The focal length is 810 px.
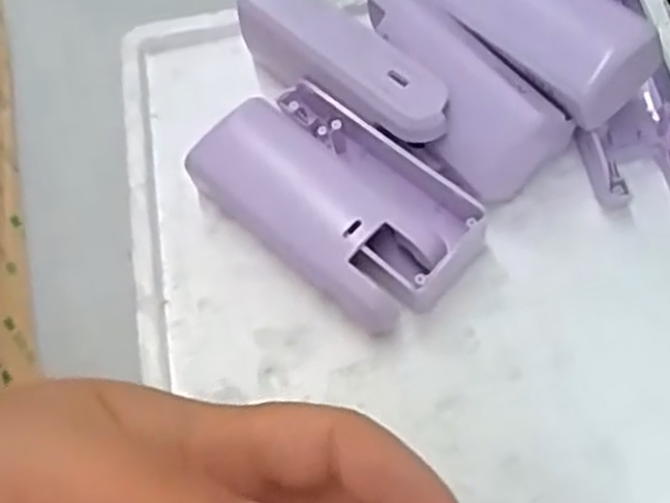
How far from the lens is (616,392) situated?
29.7cm

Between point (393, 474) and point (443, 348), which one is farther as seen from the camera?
point (443, 348)

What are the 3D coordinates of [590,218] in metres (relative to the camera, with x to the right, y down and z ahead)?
(0.108, -0.014, 0.331)

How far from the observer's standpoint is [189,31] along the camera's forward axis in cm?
38.8

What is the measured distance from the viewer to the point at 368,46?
1.084 ft

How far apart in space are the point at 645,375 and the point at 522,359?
0.153 ft

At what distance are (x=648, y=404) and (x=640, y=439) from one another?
1.4 cm

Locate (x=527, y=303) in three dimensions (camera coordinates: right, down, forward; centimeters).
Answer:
(7.7, 2.1, 31.7)

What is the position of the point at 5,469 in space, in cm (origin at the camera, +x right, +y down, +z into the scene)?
(-6.8, 4.5, 18.1)

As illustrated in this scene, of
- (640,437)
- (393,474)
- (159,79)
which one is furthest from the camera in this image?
(159,79)

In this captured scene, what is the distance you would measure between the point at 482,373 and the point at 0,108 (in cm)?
26.7

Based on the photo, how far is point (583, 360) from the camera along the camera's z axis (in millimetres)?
304

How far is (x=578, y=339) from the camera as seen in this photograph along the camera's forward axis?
1.010ft

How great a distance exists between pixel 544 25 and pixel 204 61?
16.1cm

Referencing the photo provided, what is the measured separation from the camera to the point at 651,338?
304mm

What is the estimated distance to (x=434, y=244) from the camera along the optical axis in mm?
306

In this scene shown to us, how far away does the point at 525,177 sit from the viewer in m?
0.331

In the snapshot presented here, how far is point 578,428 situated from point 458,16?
0.176 metres

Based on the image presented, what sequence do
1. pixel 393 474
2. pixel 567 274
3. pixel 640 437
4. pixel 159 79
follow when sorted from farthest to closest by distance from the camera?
1. pixel 159 79
2. pixel 567 274
3. pixel 640 437
4. pixel 393 474

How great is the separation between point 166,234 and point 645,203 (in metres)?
0.202

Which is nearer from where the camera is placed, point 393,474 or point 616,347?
point 393,474

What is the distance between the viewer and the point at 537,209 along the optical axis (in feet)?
1.100

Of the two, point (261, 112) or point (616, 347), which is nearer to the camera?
point (616, 347)
